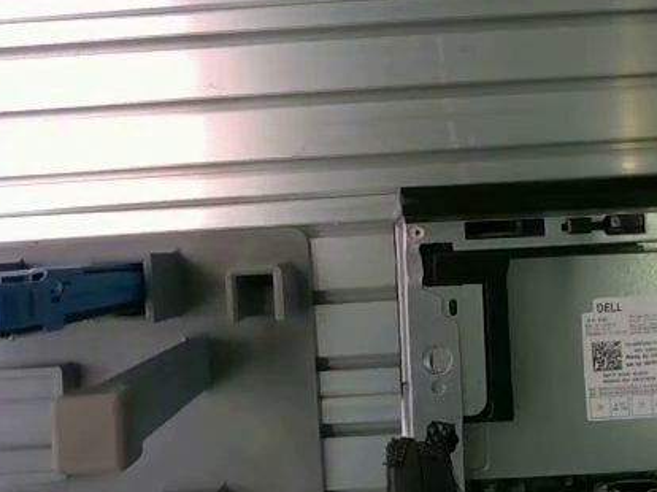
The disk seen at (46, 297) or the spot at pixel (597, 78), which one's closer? the disk seen at (46, 297)
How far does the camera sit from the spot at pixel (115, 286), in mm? about 317 mm
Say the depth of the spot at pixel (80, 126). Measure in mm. about 391 mm
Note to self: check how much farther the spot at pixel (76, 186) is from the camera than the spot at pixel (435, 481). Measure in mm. about 256 mm
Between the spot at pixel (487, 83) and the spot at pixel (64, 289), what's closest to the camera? the spot at pixel (64, 289)
